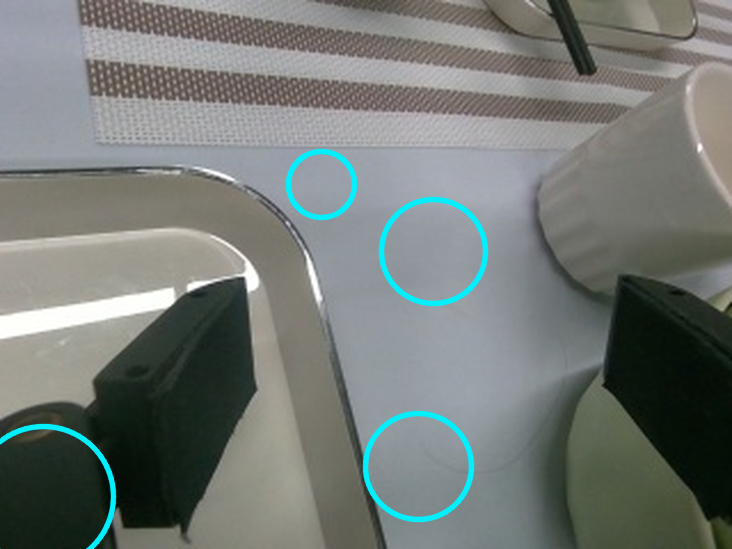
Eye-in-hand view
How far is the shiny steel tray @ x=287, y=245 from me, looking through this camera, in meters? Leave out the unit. 0.125
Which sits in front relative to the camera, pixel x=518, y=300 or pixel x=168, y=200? pixel x=168, y=200
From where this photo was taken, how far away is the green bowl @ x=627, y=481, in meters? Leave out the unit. 0.119
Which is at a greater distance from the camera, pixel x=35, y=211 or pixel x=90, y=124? pixel x=90, y=124
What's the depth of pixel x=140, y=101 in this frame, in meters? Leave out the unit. 0.144
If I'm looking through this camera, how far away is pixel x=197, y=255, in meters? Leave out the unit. 0.130
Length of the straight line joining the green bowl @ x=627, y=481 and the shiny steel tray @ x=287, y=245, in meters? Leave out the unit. 0.102
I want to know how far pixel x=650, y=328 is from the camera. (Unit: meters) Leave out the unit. 0.084
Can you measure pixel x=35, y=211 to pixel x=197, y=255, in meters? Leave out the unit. 0.036
